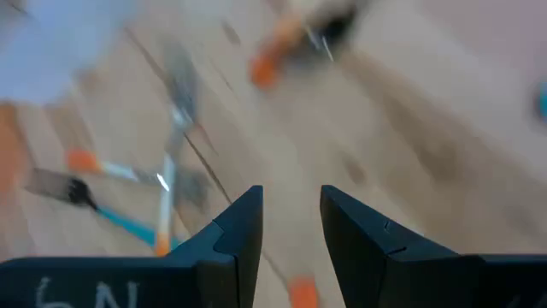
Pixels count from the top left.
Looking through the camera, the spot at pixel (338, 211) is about 8.8 centimeters away.
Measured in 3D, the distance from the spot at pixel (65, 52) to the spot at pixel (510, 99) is 35.2 centimeters.
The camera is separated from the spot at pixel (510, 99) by 14.2 centimeters.
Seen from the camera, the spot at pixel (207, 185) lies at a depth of 21.3 centimeters.
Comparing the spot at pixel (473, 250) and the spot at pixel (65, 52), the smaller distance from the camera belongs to the spot at pixel (473, 250).
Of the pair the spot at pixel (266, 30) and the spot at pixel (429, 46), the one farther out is the spot at pixel (266, 30).
